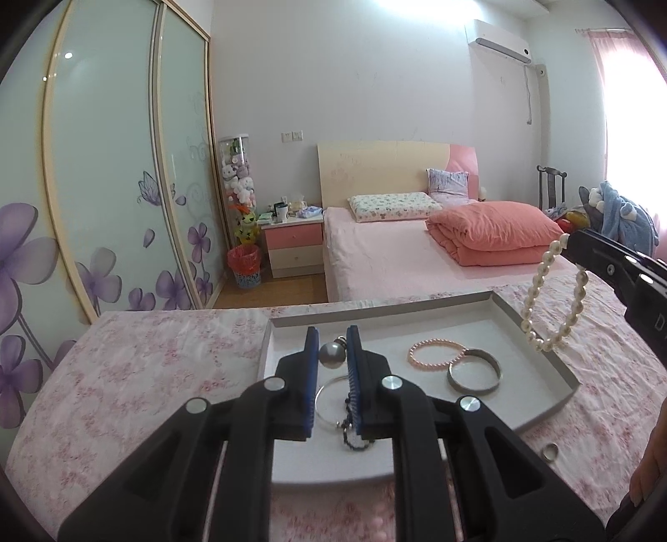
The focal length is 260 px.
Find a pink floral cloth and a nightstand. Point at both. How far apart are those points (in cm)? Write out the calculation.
Pink floral cloth: at (137, 365), depth: about 27.2 cm
Nightstand: at (292, 242), depth: about 192.9 cm
Offset in the image plane: about 36.5 cm
Depth offset = 192.9 - 27.2 = 165.7 cm
Straight-line distance = sqrt(offset in the image plane^2 + depth offset^2) = sqrt(36.5^2 + 165.7^2) = 169.7 cm
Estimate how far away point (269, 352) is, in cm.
28.3
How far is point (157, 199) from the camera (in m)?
1.138
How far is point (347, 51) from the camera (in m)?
1.577
